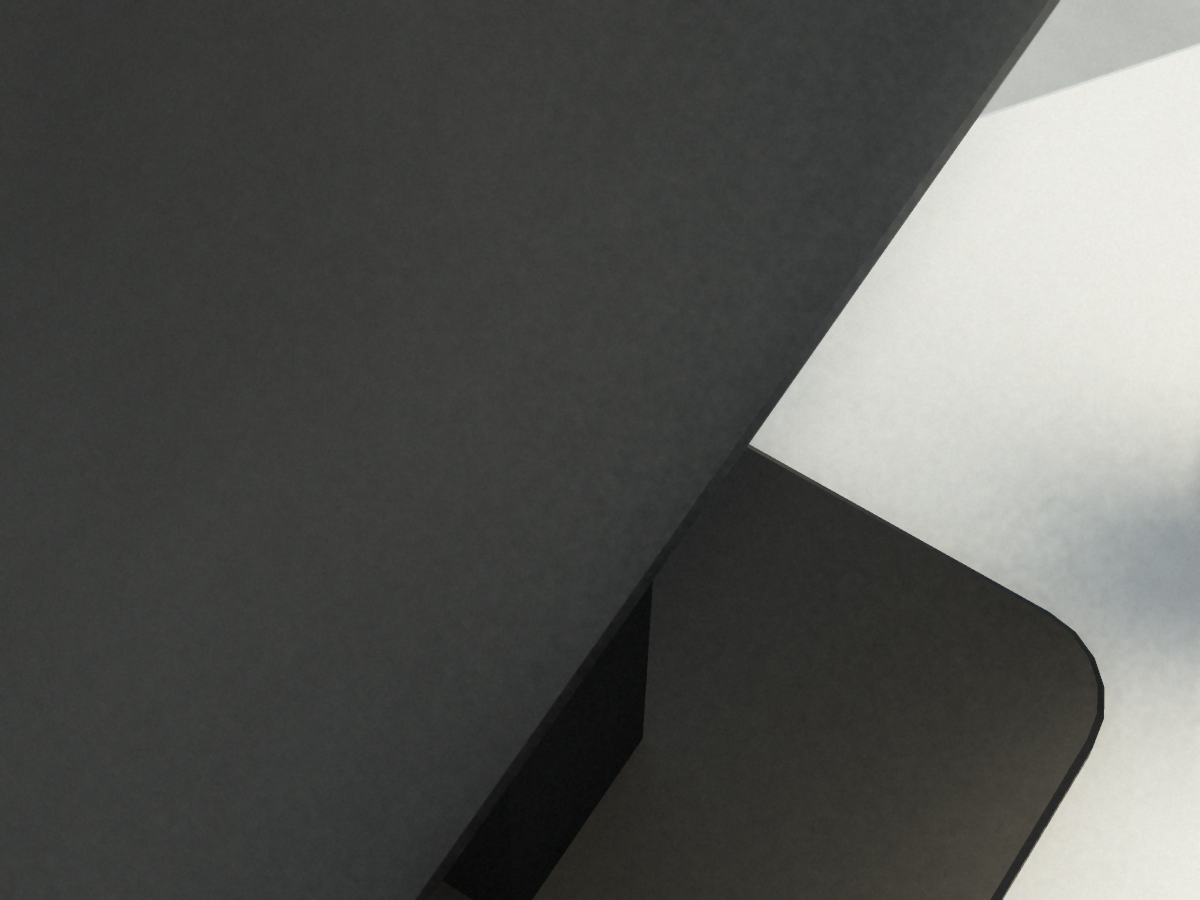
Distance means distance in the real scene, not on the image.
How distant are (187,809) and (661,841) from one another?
0.982ft

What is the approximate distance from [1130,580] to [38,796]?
1.408 feet

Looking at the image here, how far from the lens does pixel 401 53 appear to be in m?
0.32

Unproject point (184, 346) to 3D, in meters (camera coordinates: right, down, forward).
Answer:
(-0.044, -0.011, 0.303)

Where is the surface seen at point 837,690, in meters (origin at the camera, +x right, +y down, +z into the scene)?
(0.057, 0.057, 0.686)

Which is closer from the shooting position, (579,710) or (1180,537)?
(579,710)

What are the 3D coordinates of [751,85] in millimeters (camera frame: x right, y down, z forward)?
(23, -56, 444)

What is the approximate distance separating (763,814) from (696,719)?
2.8cm

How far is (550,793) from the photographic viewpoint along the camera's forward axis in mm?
620

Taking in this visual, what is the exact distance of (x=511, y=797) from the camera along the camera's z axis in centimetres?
58.9

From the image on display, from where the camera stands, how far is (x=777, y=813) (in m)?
0.67

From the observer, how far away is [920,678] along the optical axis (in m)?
0.69

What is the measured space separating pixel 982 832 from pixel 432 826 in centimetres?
20.8

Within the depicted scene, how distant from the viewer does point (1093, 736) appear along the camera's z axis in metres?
0.68

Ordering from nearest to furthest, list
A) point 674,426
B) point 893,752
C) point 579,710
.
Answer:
point 674,426
point 579,710
point 893,752

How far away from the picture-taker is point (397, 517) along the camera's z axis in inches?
15.59

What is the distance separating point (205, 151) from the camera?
28.4cm

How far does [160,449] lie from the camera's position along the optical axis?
31.1 cm

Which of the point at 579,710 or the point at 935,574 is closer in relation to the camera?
the point at 579,710

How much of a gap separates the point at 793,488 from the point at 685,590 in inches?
1.54

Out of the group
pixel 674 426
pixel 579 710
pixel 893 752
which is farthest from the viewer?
pixel 893 752

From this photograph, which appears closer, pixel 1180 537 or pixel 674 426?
pixel 674 426

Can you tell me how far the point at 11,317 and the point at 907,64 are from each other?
29.2 cm
